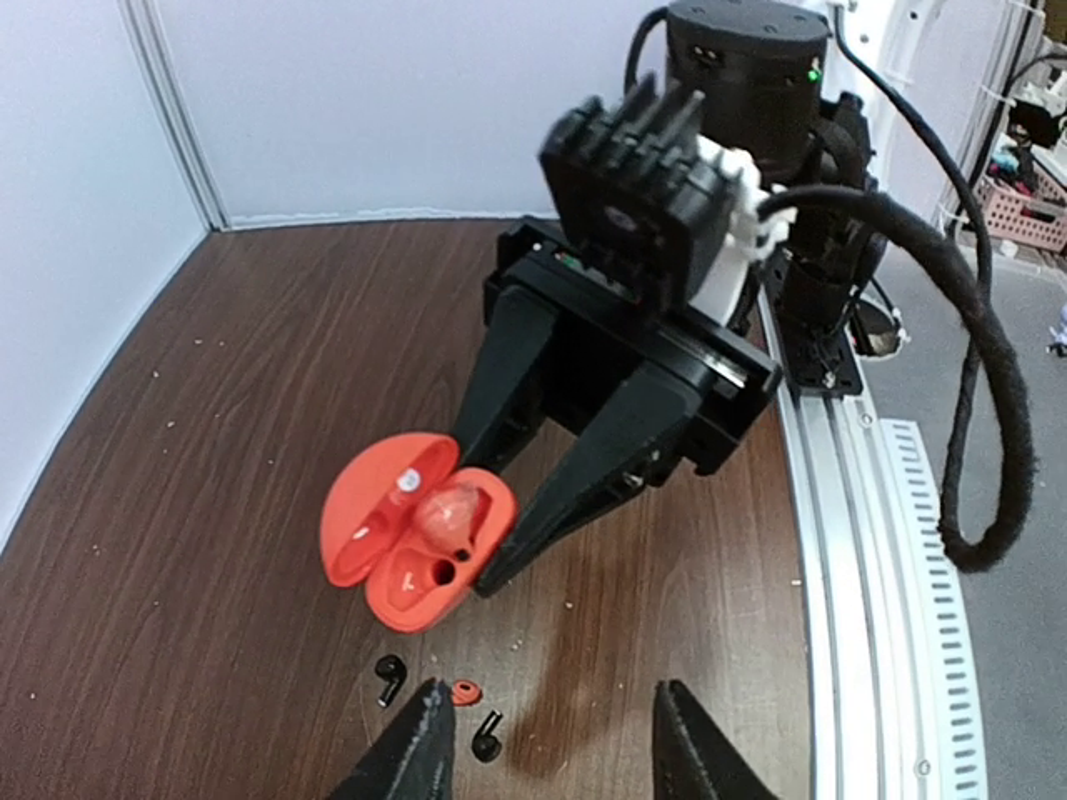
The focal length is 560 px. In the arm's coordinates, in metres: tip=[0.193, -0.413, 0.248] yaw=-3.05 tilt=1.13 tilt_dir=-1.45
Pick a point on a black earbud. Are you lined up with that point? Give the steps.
Black earbud: at (390, 667)
Where the gripper would land if lowered vertically: (578, 781)
Offset right in the image ≈ -0.112 m
Offset up in the image ≈ 0.063 m
Image right, in the arm's axes = (cos(yaw), sin(yaw)) = (cos(-3.05), sin(-3.05)) = (-0.996, -0.091)
Image up, in the arm's axes = (-sin(yaw), cos(yaw)) = (0.091, -0.996)
Move = offset right × image right + offset up × image up = -0.112 × (-0.996, -0.091) + 0.063 × (0.091, -0.996) = (0.117, -0.053) m
Goal = tip + move = (0.193, -0.413) + (0.117, -0.053) = (0.310, -0.466) m
Length of the move = √(0.117² + (-0.053)²) = 0.128 m
Lined up (within 0.02 m)? 0.128 ≥ 0.02, so no
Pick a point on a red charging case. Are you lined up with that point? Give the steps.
Red charging case: at (412, 525)
Where the gripper would land if lowered vertically: (578, 781)
Offset right in the image ≈ -0.038 m
Offset up in the image ≈ 0.050 m
Image right, in the arm's axes = (cos(yaw), sin(yaw)) = (cos(-3.05), sin(-3.05)) = (-0.996, -0.091)
Image up, in the arm's axes = (-sin(yaw), cos(yaw)) = (0.091, -0.996)
Move = offset right × image right + offset up × image up = -0.038 × (-0.996, -0.091) + 0.050 × (0.091, -0.996) = (0.042, -0.046) m
Goal = tip + move = (0.193, -0.413) + (0.042, -0.046) = (0.235, -0.459) m
Length of the move = √(0.042² + (-0.046)²) = 0.062 m
Lined up (within 0.02 m)? 0.062 ≥ 0.02, so no
